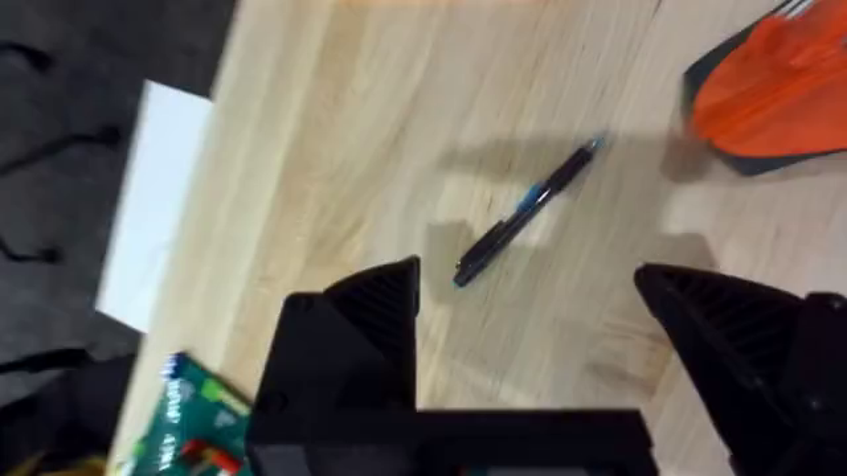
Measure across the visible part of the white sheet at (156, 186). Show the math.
Real size ~ 39.2 cm
Endpoints: (126, 324), (179, 89)
Size in the image = sqrt((179 - 126)**2 + (324 - 89)**2) = 241 px
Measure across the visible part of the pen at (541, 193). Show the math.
Real size ~ 14.2 cm
Endpoints: (453, 282), (601, 134)
Size in the image = sqrt((601 - 453)**2 + (282 - 134)**2) = 209 px
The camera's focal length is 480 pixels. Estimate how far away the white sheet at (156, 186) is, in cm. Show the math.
Distance = focal length * real size / size in the image = 480 * 39.2 / 241 = 78.1 cm
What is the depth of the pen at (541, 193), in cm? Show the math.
Distance = focal length * real size / size in the image = 480 * 14.2 / 209 = 32.6 cm
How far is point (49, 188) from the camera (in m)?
1.701
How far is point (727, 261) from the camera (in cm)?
30.0
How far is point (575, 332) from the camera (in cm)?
32.9
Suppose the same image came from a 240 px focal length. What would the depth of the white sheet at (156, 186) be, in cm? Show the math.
Distance = focal length * real size / size in the image = 240 * 39.2 / 241 = 39.0 cm
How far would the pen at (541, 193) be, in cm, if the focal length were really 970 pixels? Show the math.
Distance = focal length * real size / size in the image = 970 * 14.2 / 209 = 65.9 cm
